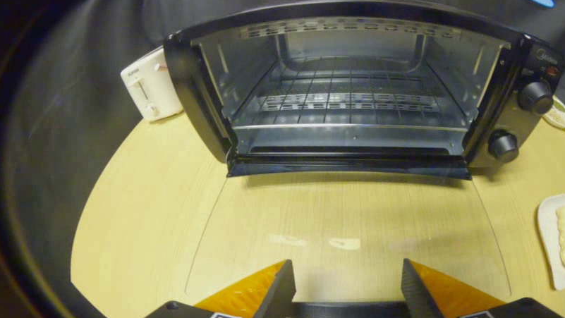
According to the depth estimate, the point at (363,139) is 251 mm from the camera.
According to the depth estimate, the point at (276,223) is 230 mm from the camera.
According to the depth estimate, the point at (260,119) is 304 mm from the camera.
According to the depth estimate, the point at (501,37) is 88 mm from the camera.
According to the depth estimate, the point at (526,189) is 166 mm from the camera.
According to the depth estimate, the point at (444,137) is 213 mm from the camera.
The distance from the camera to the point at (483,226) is 161 mm.
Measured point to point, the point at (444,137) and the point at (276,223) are 216 mm apart.
